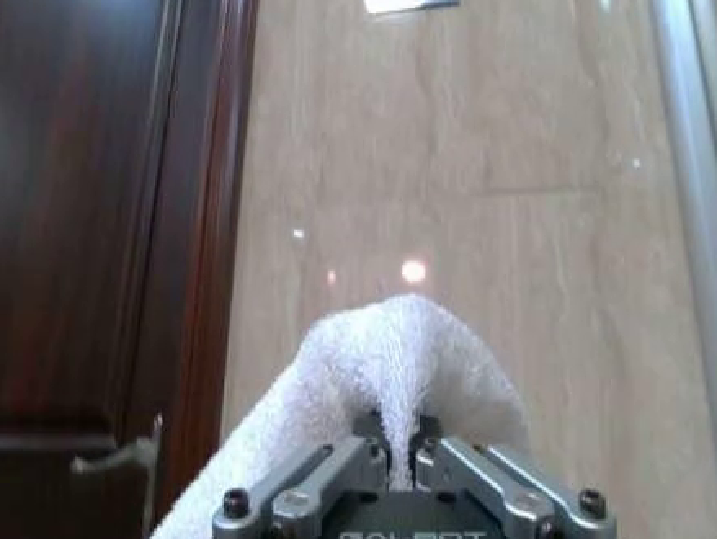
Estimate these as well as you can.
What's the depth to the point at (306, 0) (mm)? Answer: Maybe 738 mm.
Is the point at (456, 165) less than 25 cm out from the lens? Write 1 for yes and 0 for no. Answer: 0
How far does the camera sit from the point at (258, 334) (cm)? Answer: 61.7 cm.
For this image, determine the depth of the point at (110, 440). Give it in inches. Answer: 28.4 in or so.
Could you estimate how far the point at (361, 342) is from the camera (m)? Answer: About 0.204 m from the camera.
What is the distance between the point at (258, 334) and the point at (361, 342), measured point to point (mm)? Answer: Somewhere around 431 mm.
